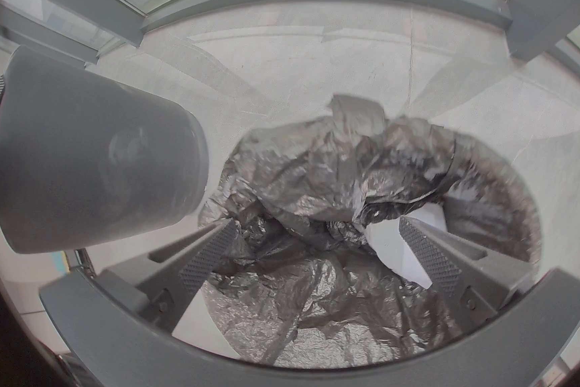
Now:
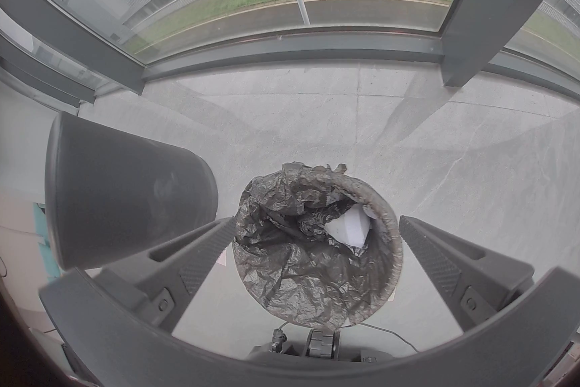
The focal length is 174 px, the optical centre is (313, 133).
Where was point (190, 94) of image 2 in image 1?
[190, 40]
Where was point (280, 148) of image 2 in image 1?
[298, 105]
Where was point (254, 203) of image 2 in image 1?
[245, 191]
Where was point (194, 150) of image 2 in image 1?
[186, 106]
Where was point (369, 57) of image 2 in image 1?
[424, 3]
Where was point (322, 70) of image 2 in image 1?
[362, 10]
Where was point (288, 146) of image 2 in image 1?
[310, 103]
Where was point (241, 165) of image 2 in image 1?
[241, 127]
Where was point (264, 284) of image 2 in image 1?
[262, 346]
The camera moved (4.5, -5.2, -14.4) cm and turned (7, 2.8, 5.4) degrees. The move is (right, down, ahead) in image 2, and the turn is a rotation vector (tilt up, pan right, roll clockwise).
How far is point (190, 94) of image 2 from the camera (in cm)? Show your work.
Same point in image 1: (190, 40)
Lens distortion: too large to triangulate
Depth by eye ≈ 62.2 cm
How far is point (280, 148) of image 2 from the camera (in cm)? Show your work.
Same point in image 1: (298, 105)
Lens distortion: small
With the camera's turn undone = (298, 105) rotated by (-7, -2.8, -5.4) degrees = (288, 128)
Parallax in y = 128 - 148 = -20 px
Pixels from centre = 128 - 133 = -5 px
Depth = (focal length · move down - pixels from centre · move ahead) / parallax = (174 · (-5.2) - (-5) · (-14.4)) / (-20) = (-904.8 - 72) / (-20) = -976.8 / (-20) = 48.8 cm
